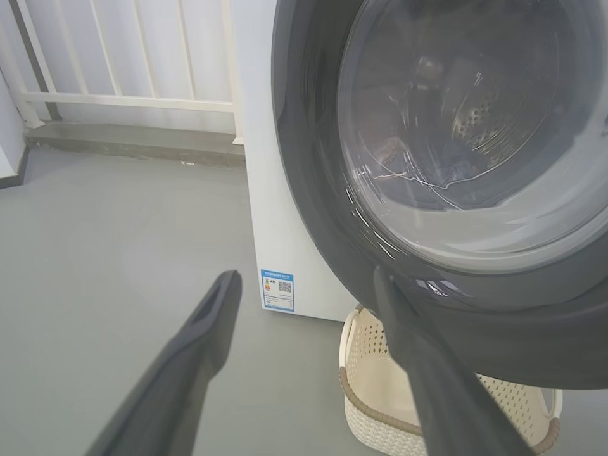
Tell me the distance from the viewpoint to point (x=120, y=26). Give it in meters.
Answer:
1.245
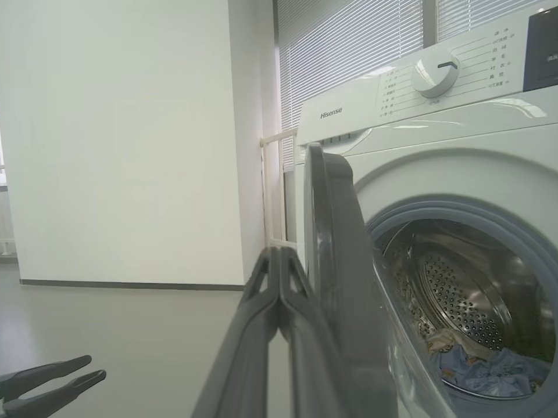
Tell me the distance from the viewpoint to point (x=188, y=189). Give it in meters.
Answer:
1.945
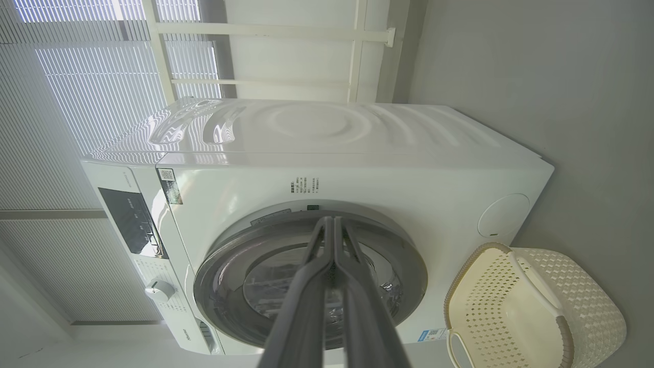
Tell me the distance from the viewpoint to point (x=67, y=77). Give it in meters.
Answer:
1.138
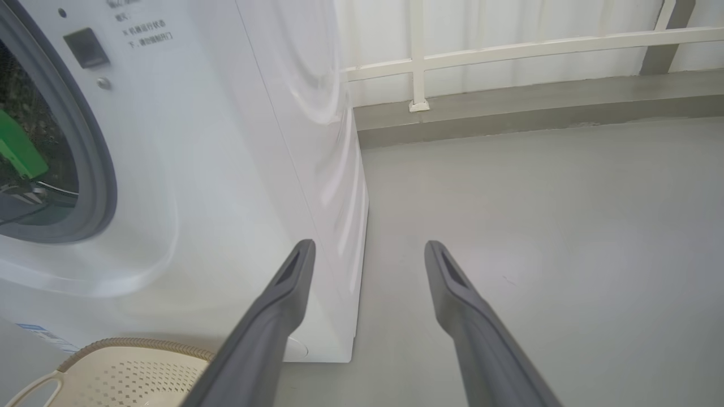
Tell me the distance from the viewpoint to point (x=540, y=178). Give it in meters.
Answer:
0.755
